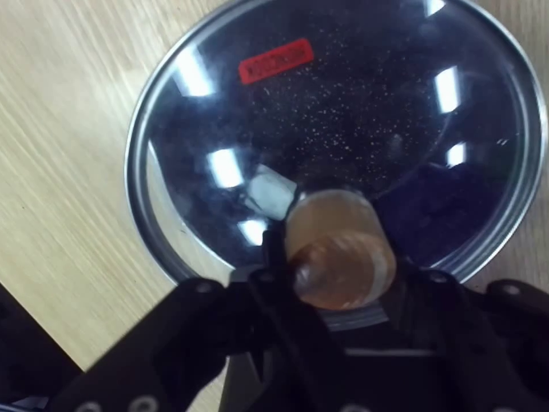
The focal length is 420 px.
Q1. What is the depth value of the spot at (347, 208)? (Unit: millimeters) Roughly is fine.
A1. Approx. 154 mm.

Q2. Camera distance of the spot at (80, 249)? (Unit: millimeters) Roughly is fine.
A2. Approx. 348 mm.

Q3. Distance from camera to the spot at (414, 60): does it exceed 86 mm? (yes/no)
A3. Yes.

